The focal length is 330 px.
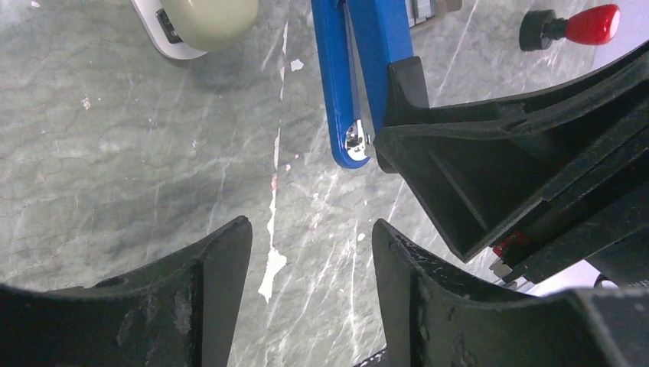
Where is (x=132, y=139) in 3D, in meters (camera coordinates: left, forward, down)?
(0.086, 0.147, -0.021)

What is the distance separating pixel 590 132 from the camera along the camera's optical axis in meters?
0.107

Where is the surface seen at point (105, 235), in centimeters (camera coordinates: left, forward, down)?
(10.0, 15.0, 2.3)

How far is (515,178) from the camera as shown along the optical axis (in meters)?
0.131

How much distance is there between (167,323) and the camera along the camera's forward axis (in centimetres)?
7.1

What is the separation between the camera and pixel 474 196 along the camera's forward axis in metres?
0.144

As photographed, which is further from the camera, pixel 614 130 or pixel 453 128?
pixel 453 128

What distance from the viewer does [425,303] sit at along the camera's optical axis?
7.2 cm

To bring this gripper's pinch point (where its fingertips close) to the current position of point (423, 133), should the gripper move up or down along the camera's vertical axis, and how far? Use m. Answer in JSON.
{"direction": "up", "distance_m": 0.042}

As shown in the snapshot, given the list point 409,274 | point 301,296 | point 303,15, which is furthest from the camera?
point 301,296

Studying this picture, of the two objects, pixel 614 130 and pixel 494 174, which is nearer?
pixel 614 130

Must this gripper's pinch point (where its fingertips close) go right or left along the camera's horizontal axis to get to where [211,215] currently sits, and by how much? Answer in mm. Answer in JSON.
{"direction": "left", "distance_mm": 55}

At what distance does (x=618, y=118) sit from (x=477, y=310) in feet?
0.313

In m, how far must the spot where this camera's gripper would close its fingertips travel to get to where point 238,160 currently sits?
0.061

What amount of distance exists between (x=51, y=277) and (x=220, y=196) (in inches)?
3.15

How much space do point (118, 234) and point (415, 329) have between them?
5.52 inches

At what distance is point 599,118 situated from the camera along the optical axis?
0.104 metres

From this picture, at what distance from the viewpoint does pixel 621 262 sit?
11.7cm

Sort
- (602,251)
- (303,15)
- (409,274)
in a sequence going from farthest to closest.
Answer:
(303,15)
(602,251)
(409,274)

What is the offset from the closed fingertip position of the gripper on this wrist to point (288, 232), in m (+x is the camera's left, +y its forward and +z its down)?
(0.017, 0.068, 0.014)

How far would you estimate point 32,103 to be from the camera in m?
0.123

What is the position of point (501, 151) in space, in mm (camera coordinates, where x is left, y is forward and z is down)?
(-71, 131, -14)

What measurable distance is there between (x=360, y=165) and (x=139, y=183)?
0.132m

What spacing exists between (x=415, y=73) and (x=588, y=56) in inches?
20.77

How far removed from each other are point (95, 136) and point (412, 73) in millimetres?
154

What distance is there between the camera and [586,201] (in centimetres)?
11.9

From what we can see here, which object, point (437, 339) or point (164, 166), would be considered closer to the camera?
point (437, 339)
